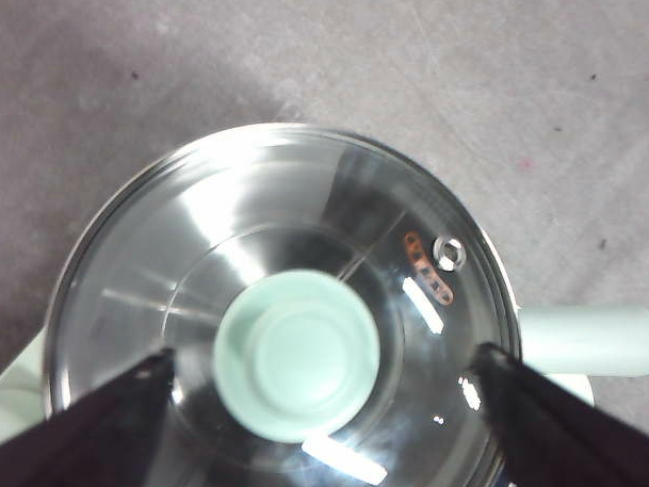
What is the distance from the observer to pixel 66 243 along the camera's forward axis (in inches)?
11.65

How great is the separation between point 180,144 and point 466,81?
0.202 meters

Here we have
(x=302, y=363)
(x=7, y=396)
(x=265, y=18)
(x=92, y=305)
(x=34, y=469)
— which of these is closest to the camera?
(x=34, y=469)

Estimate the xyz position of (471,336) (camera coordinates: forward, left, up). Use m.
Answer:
(0.172, -0.052, -0.033)

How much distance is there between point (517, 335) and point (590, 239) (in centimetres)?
20.8

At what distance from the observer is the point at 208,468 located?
0.178 metres

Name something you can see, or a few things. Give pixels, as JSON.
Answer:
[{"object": "glass lid", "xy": [278, 223]}]

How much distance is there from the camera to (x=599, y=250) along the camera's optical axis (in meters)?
0.337

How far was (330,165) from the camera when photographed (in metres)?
0.178

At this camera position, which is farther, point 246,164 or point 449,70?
point 449,70

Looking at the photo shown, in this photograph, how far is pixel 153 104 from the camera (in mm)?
315

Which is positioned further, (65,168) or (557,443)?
(65,168)

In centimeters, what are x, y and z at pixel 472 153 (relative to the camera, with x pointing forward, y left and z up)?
(33.6, -10.3, 6.2)

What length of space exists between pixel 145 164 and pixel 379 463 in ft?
0.749

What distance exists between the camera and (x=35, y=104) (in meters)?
0.306

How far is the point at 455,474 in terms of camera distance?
0.167 m

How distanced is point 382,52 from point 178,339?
0.249m

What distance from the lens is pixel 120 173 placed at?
0.306 meters
